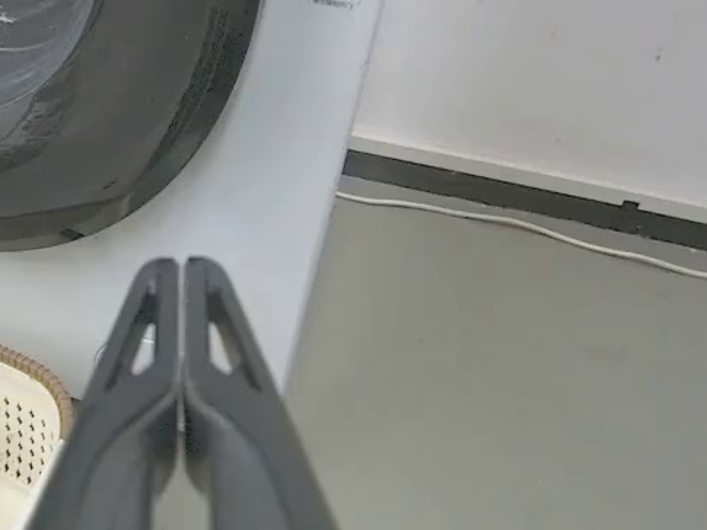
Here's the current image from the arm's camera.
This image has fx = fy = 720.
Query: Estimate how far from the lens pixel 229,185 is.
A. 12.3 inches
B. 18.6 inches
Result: B. 18.6 inches
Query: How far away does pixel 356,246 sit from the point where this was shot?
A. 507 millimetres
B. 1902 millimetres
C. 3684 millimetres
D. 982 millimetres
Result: D. 982 millimetres
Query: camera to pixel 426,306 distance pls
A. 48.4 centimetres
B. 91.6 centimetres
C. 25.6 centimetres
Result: B. 91.6 centimetres
